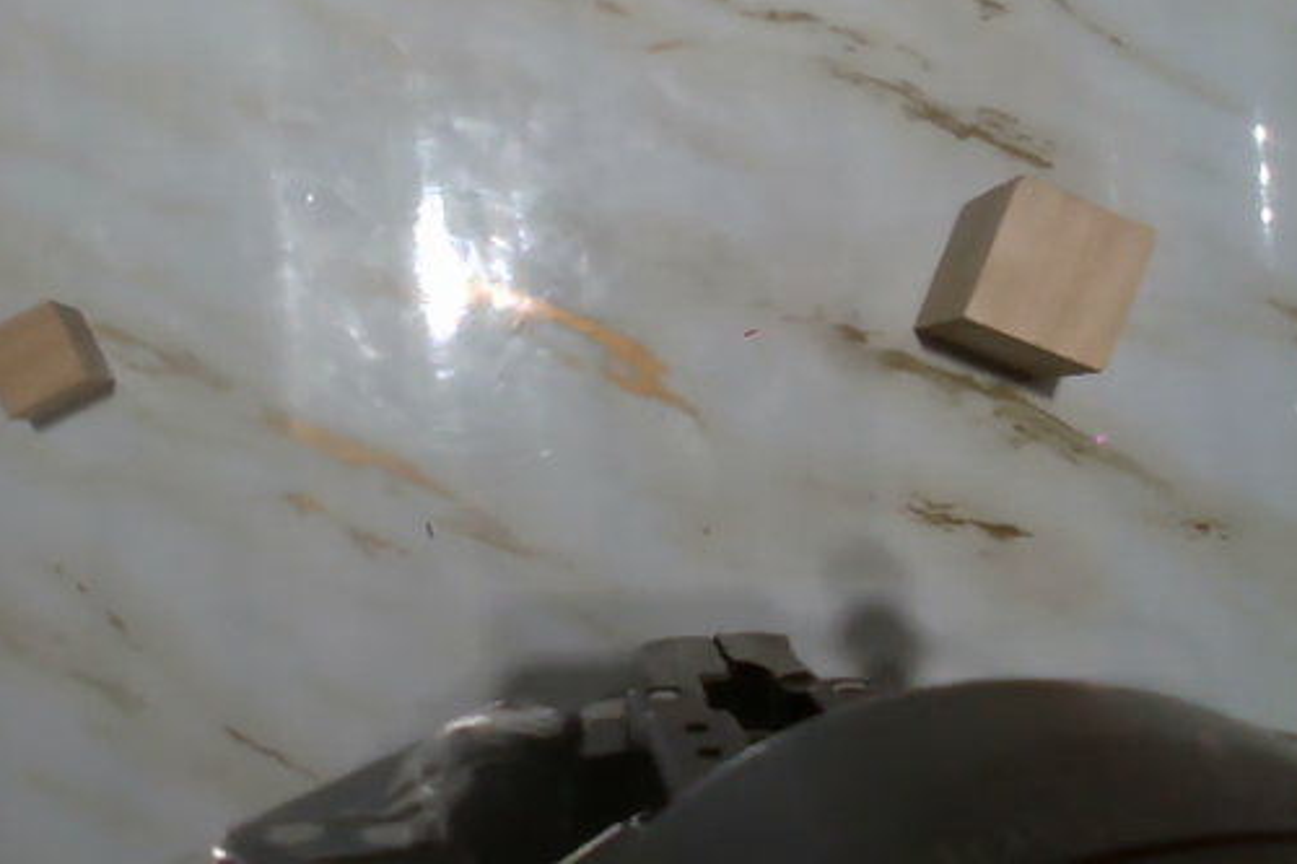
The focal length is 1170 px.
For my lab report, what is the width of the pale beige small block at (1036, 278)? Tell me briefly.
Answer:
Looks like 6.2 centimeters.
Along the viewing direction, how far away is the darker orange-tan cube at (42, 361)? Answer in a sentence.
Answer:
Its depth is about 39.1 centimeters.
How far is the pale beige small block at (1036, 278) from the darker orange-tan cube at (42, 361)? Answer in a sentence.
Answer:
That's roughly 32.6 centimeters.
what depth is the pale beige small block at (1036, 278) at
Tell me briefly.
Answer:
38.1 centimeters from the camera.
